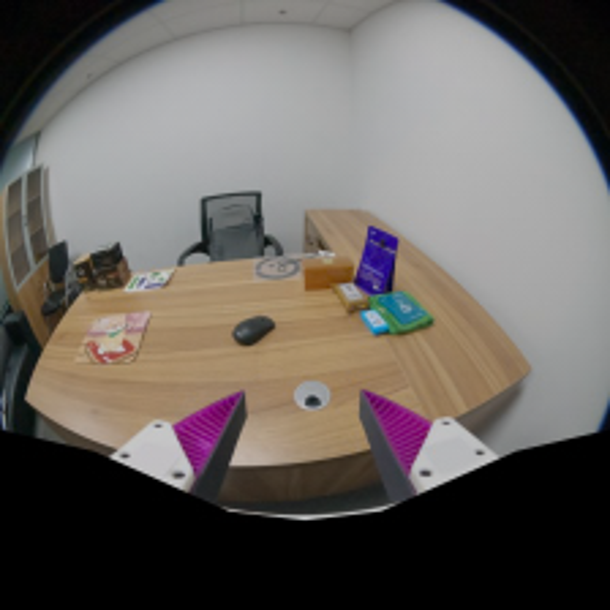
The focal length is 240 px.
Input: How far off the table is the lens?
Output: 0.400 m.
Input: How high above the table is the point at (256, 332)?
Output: 0.023 m.
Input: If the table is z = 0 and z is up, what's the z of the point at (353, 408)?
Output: 0.000 m.
